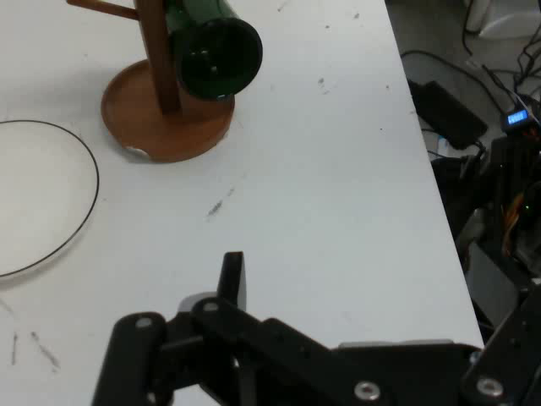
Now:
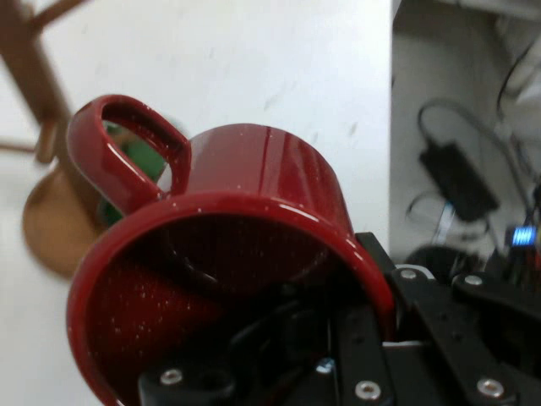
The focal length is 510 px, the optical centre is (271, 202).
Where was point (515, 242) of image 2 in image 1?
[510, 122]
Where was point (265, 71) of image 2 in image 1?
out of view
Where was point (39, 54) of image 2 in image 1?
out of view
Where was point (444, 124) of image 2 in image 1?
[420, 70]
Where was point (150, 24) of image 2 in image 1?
out of view
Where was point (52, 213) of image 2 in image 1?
[124, 106]
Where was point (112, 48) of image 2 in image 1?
out of view
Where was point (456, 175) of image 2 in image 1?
[441, 107]
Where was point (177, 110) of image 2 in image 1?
hidden
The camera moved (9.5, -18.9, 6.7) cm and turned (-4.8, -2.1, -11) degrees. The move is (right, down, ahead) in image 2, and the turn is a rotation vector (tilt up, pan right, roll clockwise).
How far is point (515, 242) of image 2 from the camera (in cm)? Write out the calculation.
Same point in image 1: (510, 122)
Lens distortion: small
Corrected for the turn = (510, 122) rotated by (4.8, 2.1, 11) degrees = (552, 127)
Disparity in y = 127 - 242 = -115 px
Pixels from centre = 127 - 202 = -75 px
Depth = (focal length × move down - pixels from centre × move ahead) / disparity = (510 × (-18.9) - (-75) × 6.7) / (-115) = (-9639 - (-502.5)) / (-115) = -9136.5 / (-115) = 79.4 cm
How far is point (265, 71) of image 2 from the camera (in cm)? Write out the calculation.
Same point in image 1: out of view, so can't triangulate
Estimated depth ≈ 61.6 cm
